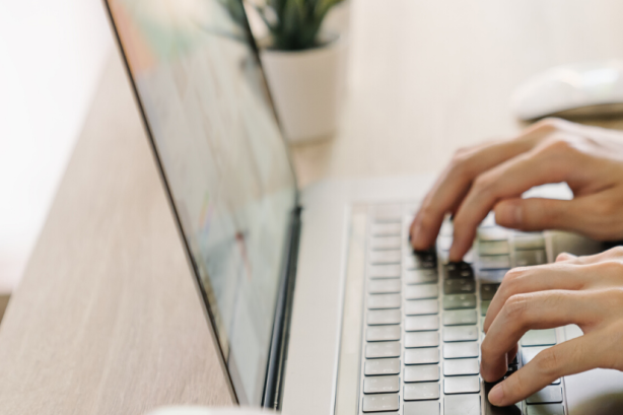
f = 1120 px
Would the white plant pot located at (306, 89) make it through a 0.08 m-wide passage? Answer yes or no. Yes.
Next: the white computer mouse located at (604, 91) or the laptop hinge located at (283, 318), which is closer to the camera? Comparing the white computer mouse located at (604, 91) and the laptop hinge located at (283, 318), the smaller distance from the camera belongs to the laptop hinge.
So which is further, the white plant pot located at (306, 89) or the laptop keyboard located at (440, 329)? For the white plant pot located at (306, 89) versus the laptop keyboard located at (440, 329), the deeper object is the white plant pot.
